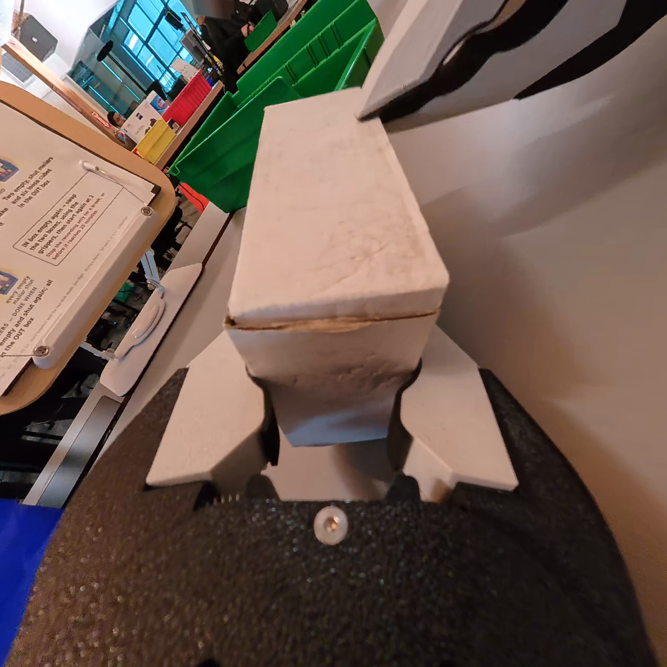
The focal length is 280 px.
<question>Measured from the camera, is the spot at (110, 114) farther than the spot at (373, 426)? Yes or no?</question>
<answer>yes</answer>
<question>What distance separates the spot at (244, 11) from the camera? Tell me briefly.</question>
<answer>270.4 cm.</answer>
<question>Is the spot at (240, 144) farther from the camera than the spot at (533, 200), or is it the other way around? Tell me briefly.</question>
<answer>Farther: the spot at (240, 144)</answer>
